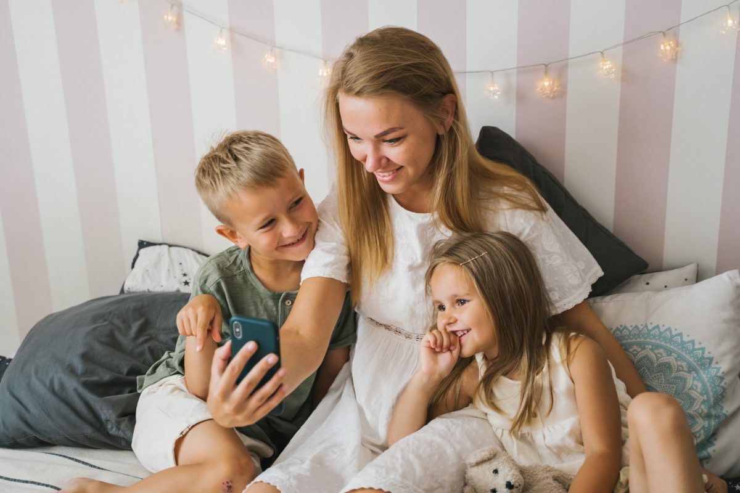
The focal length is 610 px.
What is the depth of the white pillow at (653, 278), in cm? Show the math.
Opposite edges: (608, 293), (697, 274)
True size: about 23.0 cm
Size in pixels = sqrt((697 - 608)^2 + (293 - 274)^2) = 91 px
Depth = focal length * true size / size in pixels = 610 * 23.0 / 91 = 154.2 cm
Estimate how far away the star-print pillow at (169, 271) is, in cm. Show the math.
Opposite edges: (121, 291), (208, 256)
True size: about 29.5 cm
Size in pixels = sqrt((208 - 121)^2 + (291 - 256)^2) = 94 px
Depth = focal length * true size / size in pixels = 610 * 29.5 / 94 = 191.4 cm
